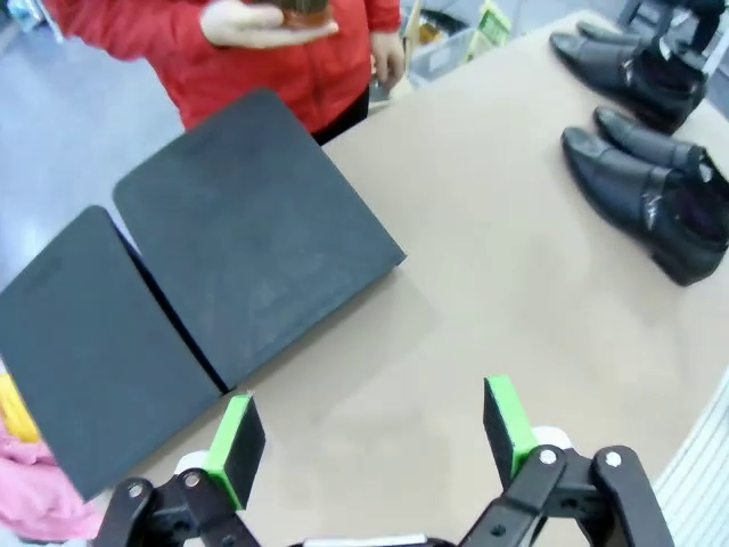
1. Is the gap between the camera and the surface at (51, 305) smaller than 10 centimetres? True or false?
false
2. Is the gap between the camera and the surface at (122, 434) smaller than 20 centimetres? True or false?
false
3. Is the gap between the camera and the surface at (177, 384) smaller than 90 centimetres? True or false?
true
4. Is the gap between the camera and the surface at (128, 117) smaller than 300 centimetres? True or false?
true
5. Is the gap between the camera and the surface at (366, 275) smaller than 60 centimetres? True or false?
true
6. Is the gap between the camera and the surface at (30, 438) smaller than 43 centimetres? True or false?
false
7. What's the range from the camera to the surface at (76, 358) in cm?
approx. 34.6 centimetres
